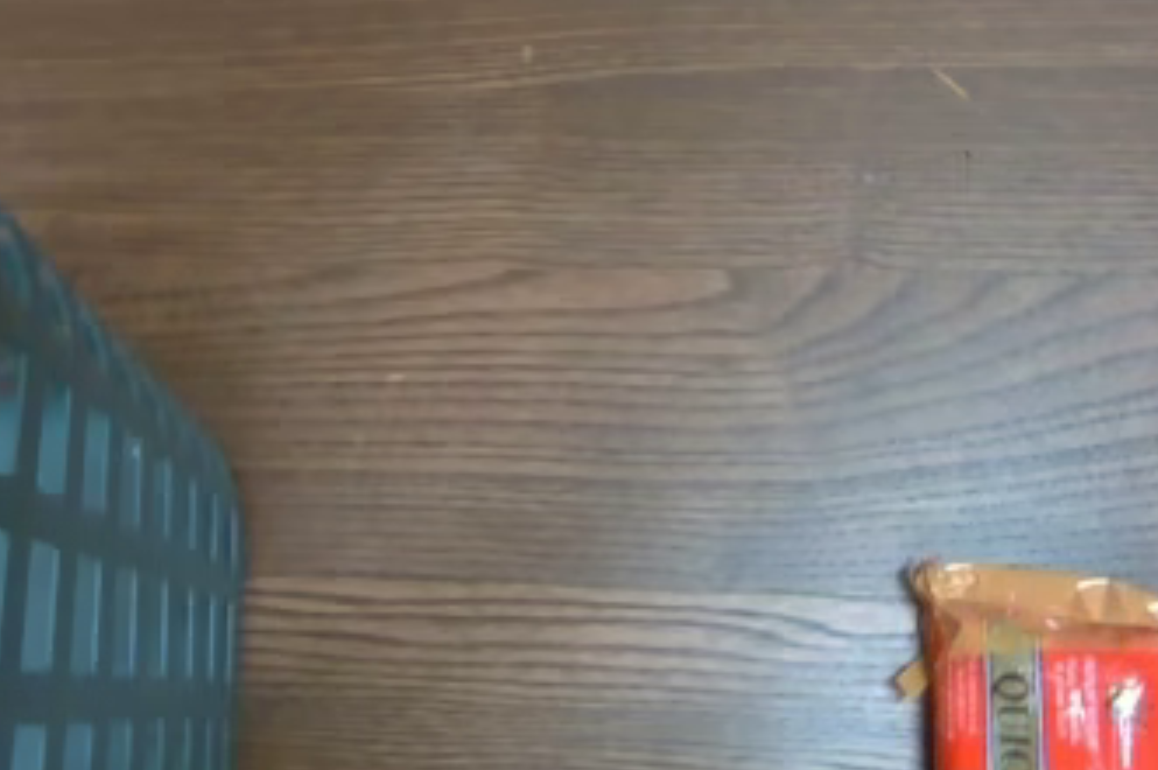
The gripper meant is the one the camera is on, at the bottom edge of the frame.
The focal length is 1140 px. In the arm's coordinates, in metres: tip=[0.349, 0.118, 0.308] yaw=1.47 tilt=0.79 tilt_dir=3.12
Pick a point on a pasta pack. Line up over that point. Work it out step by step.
Pasta pack: pixel (1068, 687)
Going straight down, the gripper lands at: (636, 740)
Offset right in the image ≈ 0.136 m
Offset up in the image ≈ 0.016 m
Image right, in the arm's axes = (cos(yaw), sin(yaw)) = (cos(1.47), sin(1.47)) = (0.101, 0.995)
Image up, in the arm's axes = (-sin(yaw), cos(yaw)) = (-0.995, 0.101)
Move = offset right × image right + offset up × image up = 0.136 × (0.101, 0.995) + 0.016 × (-0.995, 0.101) = (-0.002, 0.137) m
Goal = tip + move = (0.349, 0.118) + (-0.002, 0.137) = (0.347, 0.255) m
Distance to move = √((-0.002)² + 0.137²) = 0.137 m
Lined up to begin with (within 0.02 m)? 0.137 ≥ 0.02, so no
